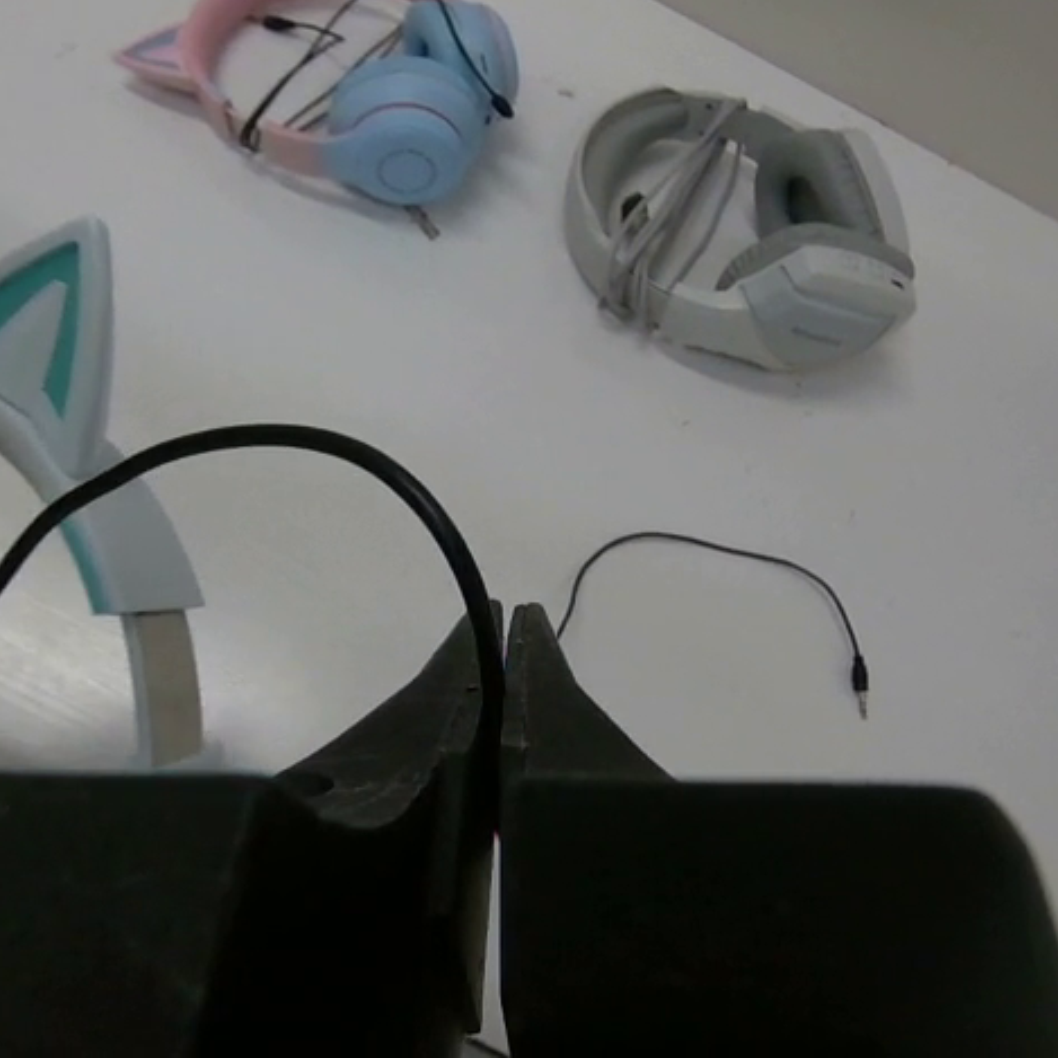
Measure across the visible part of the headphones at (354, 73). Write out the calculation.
Actual size ≈ 19.8 cm
Endpoints: (188, 18), (490, 118)
Size in pixels = sqrt((490 - 188)^2 + (118 - 18)^2) = 318 px
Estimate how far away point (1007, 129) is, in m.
0.665
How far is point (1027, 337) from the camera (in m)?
0.643
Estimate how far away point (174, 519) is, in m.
0.434
